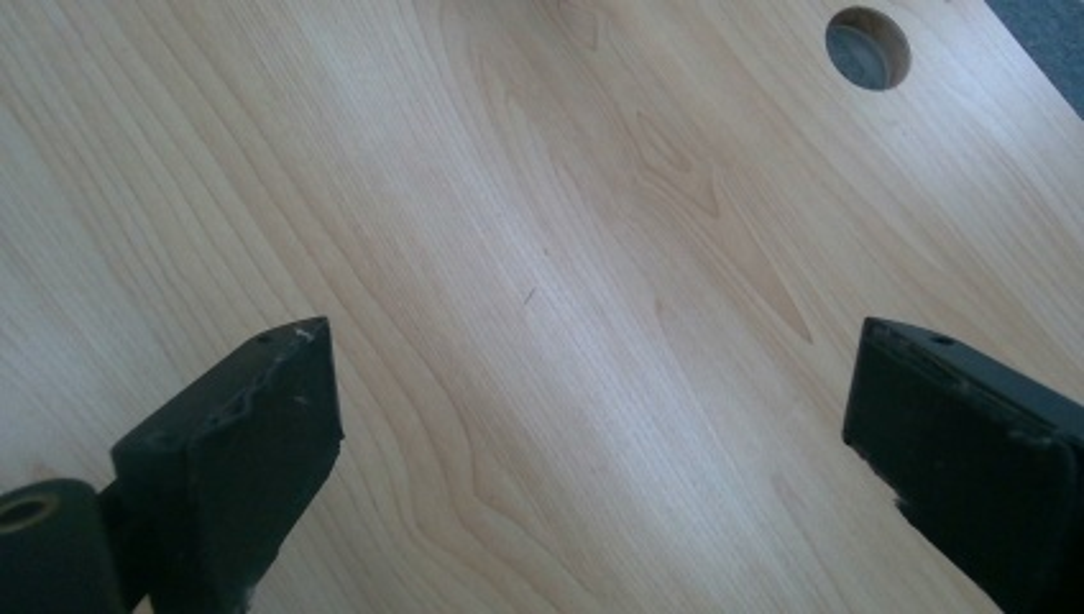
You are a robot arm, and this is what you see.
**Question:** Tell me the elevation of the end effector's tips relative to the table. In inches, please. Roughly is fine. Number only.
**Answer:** 5

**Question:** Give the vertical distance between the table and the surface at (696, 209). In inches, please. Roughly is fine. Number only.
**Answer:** 0

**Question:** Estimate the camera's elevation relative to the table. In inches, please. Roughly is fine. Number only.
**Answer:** 9

